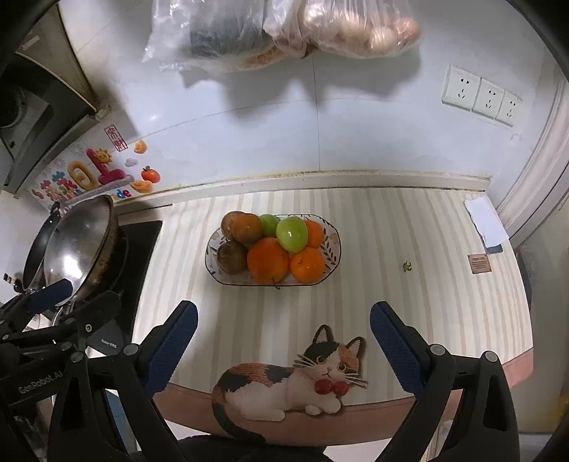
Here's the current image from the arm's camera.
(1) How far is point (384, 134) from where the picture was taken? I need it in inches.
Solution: 15.5 inches.
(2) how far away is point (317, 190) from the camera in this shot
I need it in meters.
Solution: 0.532 meters.
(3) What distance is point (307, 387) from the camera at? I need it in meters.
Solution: 0.314 meters.
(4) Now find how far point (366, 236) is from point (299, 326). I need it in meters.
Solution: 0.233 meters.
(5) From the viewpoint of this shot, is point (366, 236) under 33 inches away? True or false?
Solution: True.
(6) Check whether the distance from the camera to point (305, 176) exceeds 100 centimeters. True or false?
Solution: False.
